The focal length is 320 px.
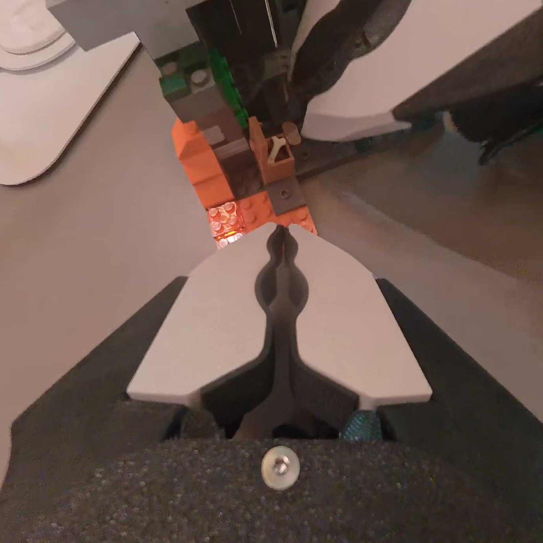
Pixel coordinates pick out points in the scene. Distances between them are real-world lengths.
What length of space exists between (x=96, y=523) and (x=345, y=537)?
0.111 feet

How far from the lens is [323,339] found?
0.251 ft

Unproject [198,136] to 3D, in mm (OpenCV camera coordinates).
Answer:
(-30, -57, 130)

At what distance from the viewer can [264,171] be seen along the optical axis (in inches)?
5.67

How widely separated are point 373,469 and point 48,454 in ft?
0.177

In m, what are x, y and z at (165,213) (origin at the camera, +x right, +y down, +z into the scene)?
(-0.057, -0.032, 0.171)

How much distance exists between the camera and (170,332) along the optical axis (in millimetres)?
79

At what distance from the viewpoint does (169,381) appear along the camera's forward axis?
6.8 cm

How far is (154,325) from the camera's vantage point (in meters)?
0.081

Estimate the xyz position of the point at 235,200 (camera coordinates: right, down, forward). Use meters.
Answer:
(-0.018, -0.037, 0.160)

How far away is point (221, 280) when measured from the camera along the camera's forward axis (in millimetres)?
94

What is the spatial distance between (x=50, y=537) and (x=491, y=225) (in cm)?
16.5

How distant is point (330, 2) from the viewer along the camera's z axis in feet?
0.344

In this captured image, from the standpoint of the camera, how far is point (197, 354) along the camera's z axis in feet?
0.241

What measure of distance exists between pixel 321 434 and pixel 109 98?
226mm

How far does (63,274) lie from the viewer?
0.573ft
